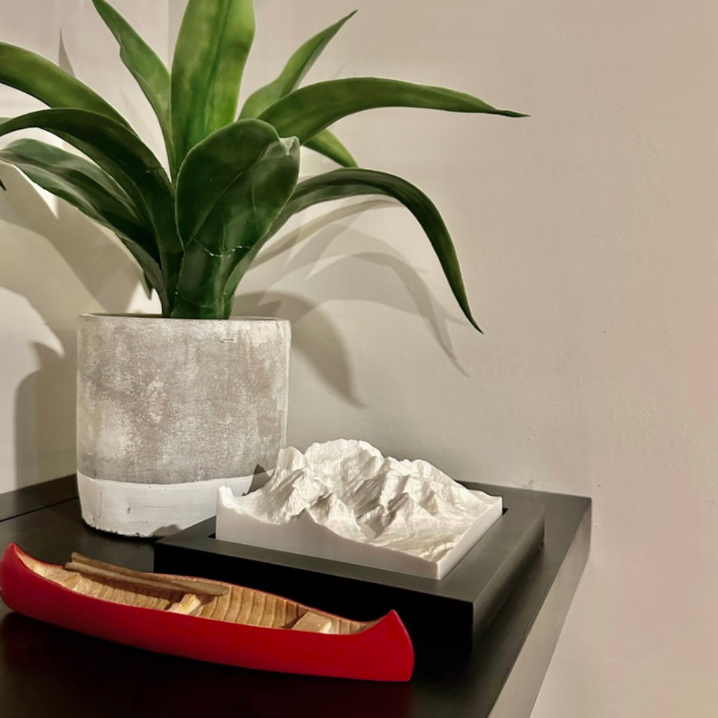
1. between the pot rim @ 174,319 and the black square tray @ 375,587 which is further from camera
The pot rim.
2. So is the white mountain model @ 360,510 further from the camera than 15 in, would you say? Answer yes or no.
Yes.
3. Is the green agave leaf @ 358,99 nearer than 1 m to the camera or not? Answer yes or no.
Yes.
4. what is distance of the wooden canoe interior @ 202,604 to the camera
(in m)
0.669 m.
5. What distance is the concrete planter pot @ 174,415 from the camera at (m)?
0.822 m.
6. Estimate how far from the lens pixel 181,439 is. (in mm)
826 mm.
